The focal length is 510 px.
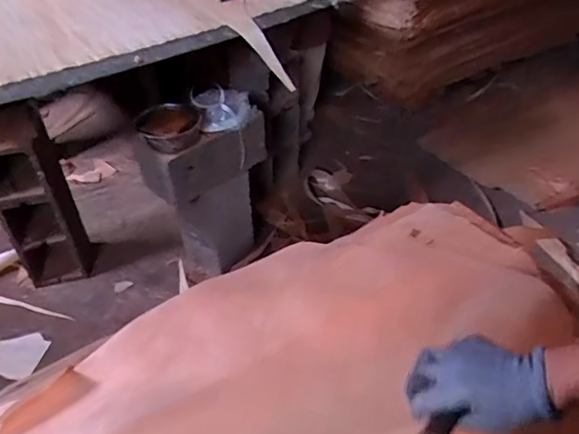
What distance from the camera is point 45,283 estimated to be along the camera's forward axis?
1731mm

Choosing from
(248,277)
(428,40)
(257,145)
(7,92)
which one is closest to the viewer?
(248,277)

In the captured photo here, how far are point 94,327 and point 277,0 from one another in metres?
1.306

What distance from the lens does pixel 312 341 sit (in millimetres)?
778

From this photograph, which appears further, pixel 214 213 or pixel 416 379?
pixel 214 213

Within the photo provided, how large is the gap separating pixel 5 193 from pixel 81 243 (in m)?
0.313

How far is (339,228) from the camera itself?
6.615 feet

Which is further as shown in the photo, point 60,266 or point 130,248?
point 130,248

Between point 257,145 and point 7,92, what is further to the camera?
point 257,145

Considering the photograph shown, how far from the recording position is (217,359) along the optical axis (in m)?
0.766

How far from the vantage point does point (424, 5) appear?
2.043 meters

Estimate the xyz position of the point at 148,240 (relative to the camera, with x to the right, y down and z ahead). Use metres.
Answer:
(-0.561, 0.094, 1.998)

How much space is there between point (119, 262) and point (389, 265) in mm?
1311

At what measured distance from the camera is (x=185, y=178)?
1563 millimetres

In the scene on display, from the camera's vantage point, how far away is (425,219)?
1.044m

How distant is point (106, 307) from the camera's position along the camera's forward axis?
177.2 centimetres

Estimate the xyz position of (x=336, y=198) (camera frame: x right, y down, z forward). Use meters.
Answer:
(0.200, -0.078, 2.181)

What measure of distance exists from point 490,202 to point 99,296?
1.593 metres

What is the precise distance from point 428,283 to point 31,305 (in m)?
1.431

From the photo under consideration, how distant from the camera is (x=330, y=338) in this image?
0.775 metres

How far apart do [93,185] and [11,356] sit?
0.934 meters

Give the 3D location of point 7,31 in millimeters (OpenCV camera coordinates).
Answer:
(-842, -552, 1484)

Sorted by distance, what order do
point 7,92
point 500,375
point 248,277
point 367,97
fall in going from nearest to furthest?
point 500,375
point 248,277
point 7,92
point 367,97
